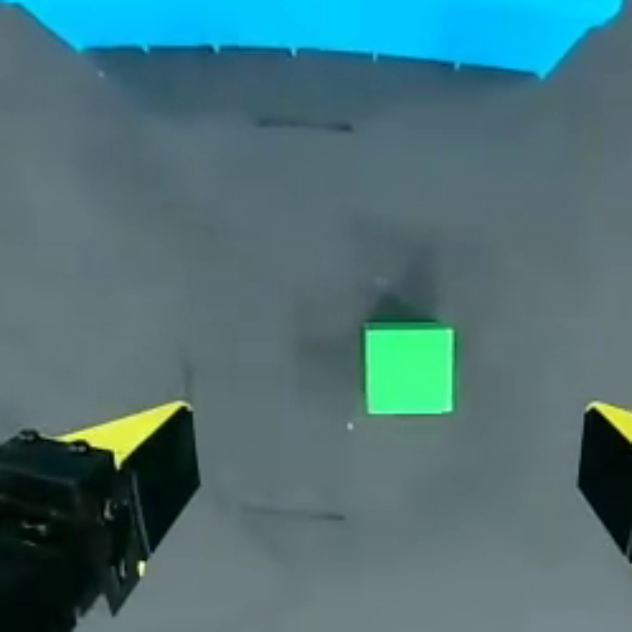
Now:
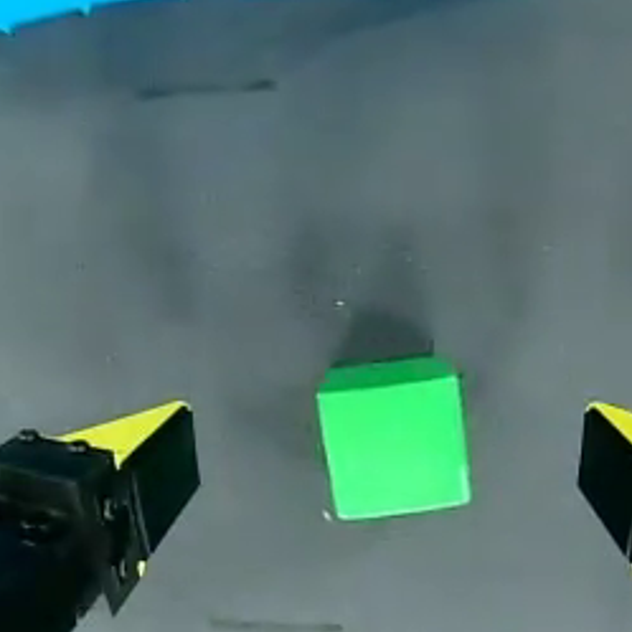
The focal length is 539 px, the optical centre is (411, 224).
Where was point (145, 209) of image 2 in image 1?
[249, 203]
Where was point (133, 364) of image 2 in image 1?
[224, 310]
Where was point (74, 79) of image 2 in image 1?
[198, 99]
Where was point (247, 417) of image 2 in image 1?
[304, 356]
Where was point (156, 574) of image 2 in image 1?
[208, 473]
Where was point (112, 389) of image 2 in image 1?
[204, 327]
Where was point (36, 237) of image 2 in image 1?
[156, 211]
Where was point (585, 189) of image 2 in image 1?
[552, 229]
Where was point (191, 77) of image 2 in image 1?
[292, 115]
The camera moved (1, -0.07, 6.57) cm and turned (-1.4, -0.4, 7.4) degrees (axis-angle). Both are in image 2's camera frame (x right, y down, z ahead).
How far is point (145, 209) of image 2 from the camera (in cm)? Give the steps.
Match in image 1: (249, 203)
Lens distortion: too large to triangulate
Depth by eye ≈ 12.9 cm
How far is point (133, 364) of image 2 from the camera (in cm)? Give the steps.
Match in image 1: (224, 310)
Lens distortion: too large to triangulate
Depth by eye ≈ 12.4 cm
